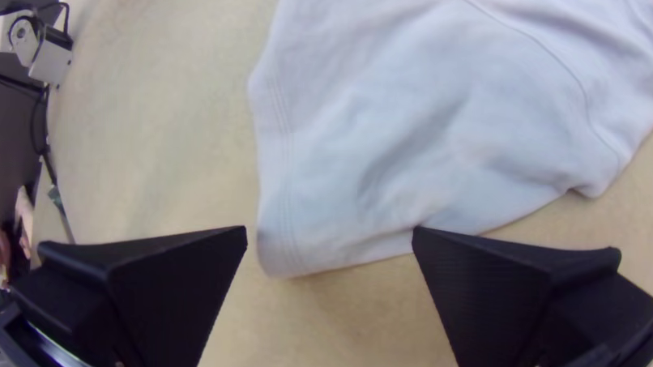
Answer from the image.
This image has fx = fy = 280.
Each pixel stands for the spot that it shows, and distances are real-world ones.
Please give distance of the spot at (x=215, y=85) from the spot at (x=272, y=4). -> Roughly 6.1 cm.
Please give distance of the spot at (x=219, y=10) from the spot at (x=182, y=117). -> Roughly 7.9 cm.
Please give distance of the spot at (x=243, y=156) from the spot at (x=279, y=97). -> Roughly 3.6 cm.
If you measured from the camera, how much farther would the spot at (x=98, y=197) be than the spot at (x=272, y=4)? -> Roughly 3.9 cm.
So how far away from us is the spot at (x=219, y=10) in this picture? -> Roughly 15.3 cm.
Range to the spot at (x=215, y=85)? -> Roughly 14.9 cm.
